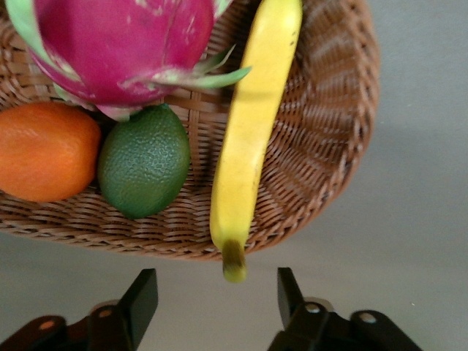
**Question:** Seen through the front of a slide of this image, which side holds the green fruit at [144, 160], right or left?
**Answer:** left

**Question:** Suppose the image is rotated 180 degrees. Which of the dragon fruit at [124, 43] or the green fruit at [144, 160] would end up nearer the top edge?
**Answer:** the green fruit

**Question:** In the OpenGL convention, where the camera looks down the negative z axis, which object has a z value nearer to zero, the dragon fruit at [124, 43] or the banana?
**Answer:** the dragon fruit

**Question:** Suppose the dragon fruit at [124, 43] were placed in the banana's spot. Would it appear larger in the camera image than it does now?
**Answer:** no

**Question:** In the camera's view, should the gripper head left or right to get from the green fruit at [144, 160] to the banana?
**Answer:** right

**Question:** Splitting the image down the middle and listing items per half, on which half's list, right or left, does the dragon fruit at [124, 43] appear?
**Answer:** left

